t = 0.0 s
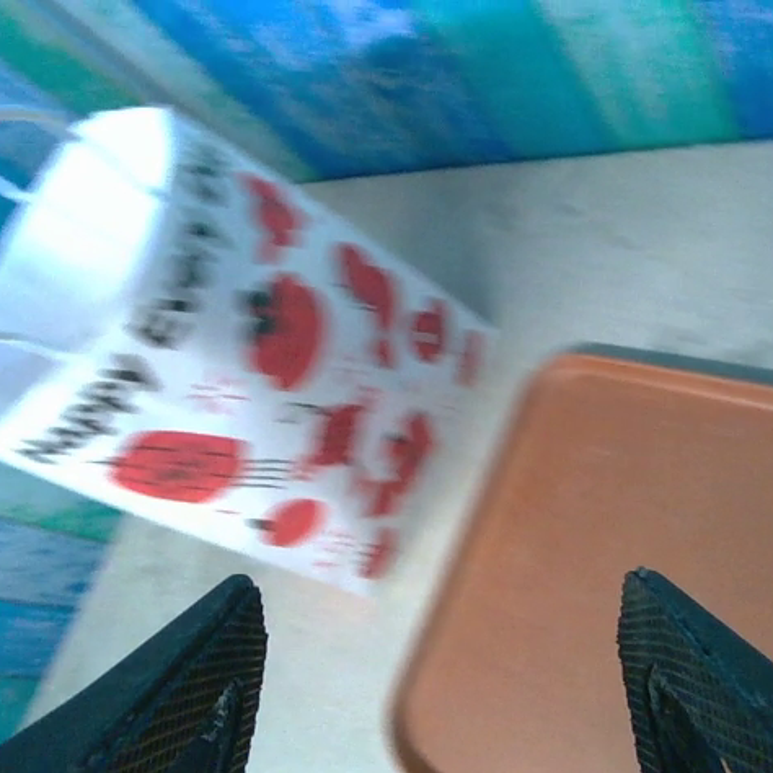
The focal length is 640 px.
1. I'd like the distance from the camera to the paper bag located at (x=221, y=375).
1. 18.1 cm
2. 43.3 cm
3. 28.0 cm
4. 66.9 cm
3.
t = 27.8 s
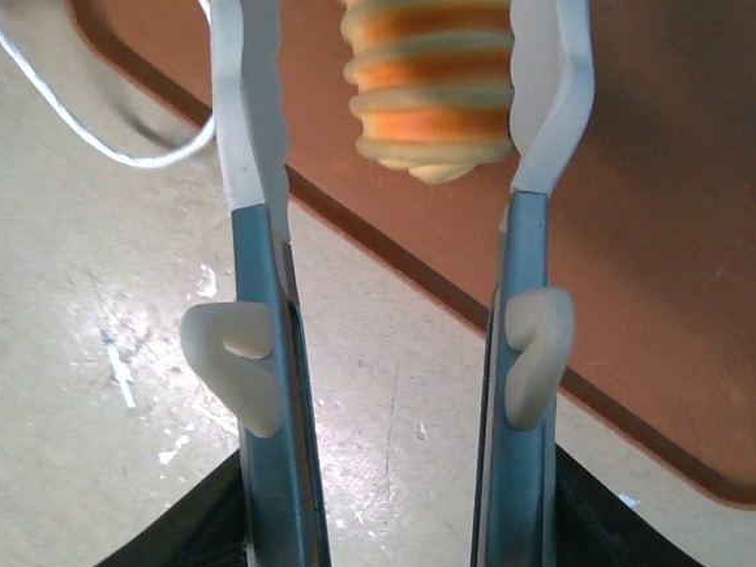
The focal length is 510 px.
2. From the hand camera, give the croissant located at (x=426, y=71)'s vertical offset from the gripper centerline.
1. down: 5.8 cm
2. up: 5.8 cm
2.
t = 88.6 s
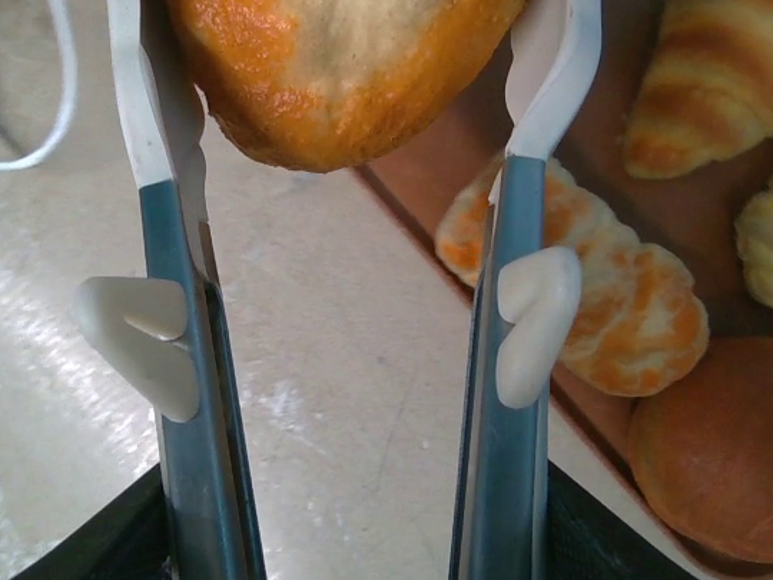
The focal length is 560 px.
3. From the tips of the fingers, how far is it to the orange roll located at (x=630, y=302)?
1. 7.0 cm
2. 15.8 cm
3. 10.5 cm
2.
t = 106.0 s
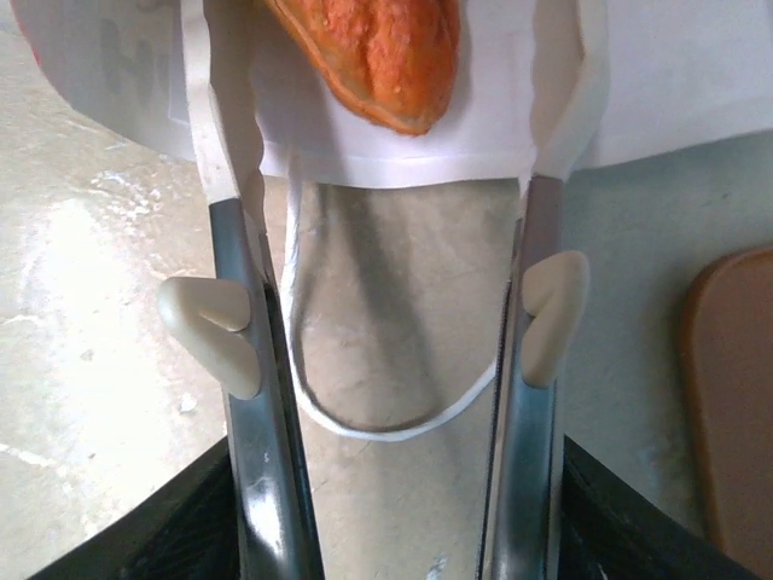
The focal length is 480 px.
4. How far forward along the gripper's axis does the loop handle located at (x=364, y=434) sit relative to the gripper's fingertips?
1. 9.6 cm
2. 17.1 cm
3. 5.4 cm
3.
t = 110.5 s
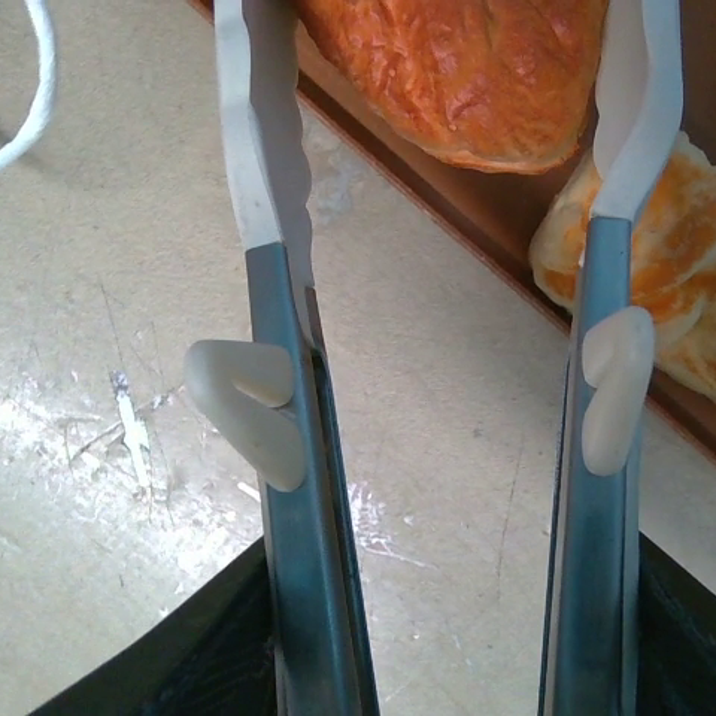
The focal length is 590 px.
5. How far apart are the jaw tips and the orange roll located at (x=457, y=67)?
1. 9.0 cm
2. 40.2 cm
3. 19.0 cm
1.
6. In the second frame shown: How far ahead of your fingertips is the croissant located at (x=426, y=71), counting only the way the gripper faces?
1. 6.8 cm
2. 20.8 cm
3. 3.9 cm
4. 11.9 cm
4.
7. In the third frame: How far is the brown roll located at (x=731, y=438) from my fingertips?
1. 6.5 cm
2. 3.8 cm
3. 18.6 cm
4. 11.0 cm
3.
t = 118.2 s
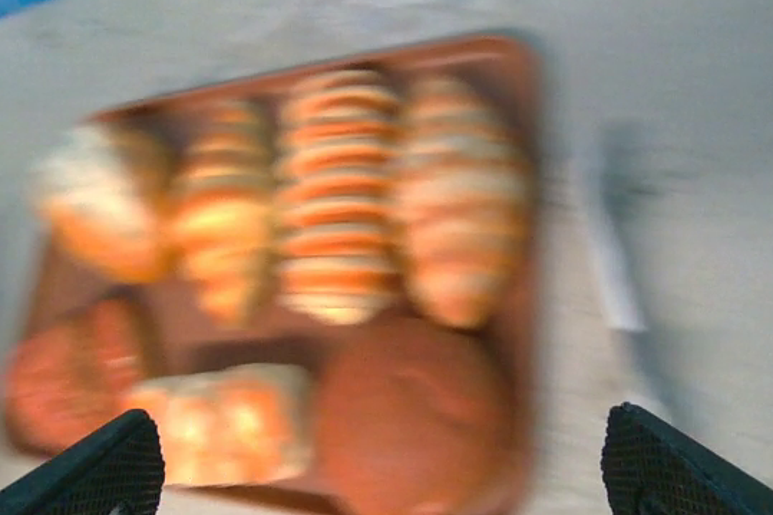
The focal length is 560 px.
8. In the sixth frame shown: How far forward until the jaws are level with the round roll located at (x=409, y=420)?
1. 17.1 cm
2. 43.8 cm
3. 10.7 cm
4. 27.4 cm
3.
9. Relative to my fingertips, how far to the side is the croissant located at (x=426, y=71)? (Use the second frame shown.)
right: 0.9 cm
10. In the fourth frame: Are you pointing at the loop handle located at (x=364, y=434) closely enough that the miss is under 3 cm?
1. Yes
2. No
2.
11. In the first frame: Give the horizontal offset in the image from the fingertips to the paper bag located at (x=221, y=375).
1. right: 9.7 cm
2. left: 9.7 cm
2.
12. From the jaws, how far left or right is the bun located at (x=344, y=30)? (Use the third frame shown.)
left: 0.2 cm
